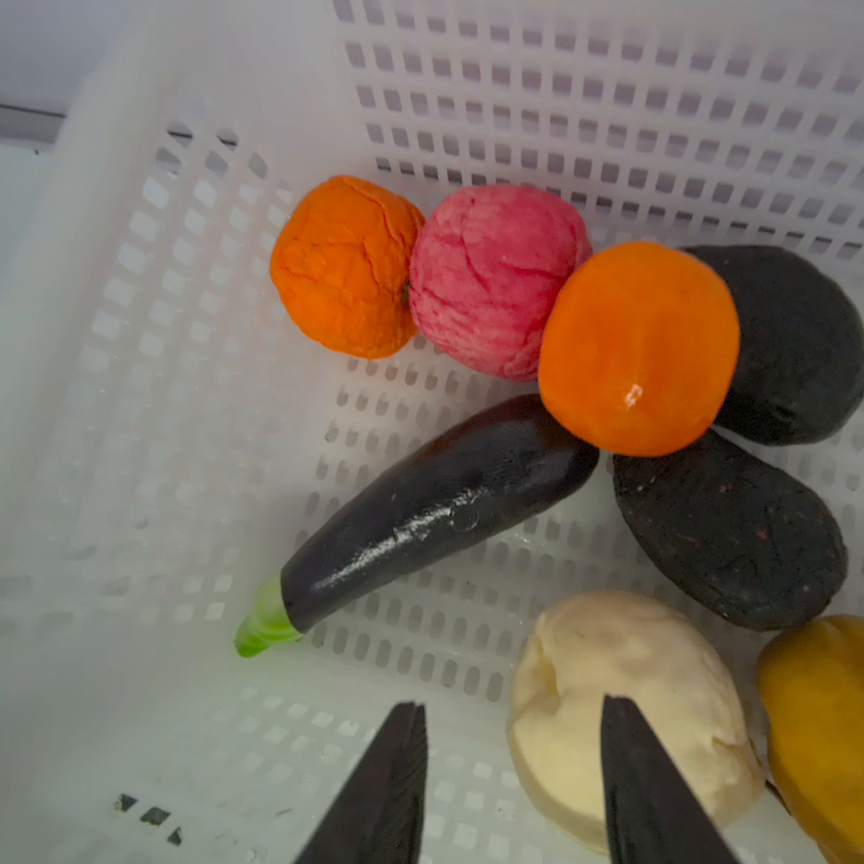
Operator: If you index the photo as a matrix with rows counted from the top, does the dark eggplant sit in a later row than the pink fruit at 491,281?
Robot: Yes
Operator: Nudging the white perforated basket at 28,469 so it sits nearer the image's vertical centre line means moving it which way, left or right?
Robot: Right
